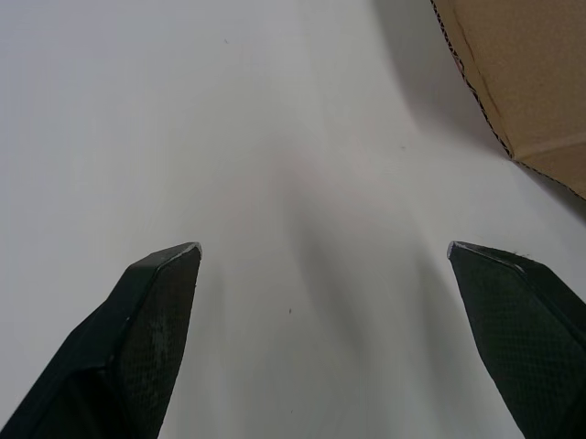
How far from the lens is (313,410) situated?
0.377 feet

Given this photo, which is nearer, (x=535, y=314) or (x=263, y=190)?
(x=535, y=314)

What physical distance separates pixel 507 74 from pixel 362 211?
65 mm

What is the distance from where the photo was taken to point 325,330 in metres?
0.12

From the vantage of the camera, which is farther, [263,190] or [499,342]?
[263,190]

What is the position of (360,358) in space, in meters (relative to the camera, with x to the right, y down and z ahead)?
(0.022, 0.046, 0.118)

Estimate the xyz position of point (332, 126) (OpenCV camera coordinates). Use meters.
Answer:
(0.016, -0.038, 0.146)

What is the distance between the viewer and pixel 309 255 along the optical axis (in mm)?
132

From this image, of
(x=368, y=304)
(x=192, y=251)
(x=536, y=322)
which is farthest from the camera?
(x=368, y=304)

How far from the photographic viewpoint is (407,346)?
116 millimetres

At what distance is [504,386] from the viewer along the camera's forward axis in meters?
0.07

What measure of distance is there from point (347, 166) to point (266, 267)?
4.9 cm

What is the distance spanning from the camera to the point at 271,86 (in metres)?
0.16

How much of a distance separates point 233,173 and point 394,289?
0.08m

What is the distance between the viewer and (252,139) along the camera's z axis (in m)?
0.15

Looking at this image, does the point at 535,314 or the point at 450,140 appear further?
the point at 450,140

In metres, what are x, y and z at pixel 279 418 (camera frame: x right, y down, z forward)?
(-0.005, 0.064, 0.115)

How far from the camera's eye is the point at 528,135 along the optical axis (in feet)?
0.39

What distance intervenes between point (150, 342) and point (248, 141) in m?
0.10

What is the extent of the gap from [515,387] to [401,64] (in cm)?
12.8

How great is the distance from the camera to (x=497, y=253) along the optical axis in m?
0.08

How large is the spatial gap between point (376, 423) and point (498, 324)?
0.06 meters

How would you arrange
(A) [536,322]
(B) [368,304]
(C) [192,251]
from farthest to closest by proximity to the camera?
(B) [368,304]
(C) [192,251]
(A) [536,322]
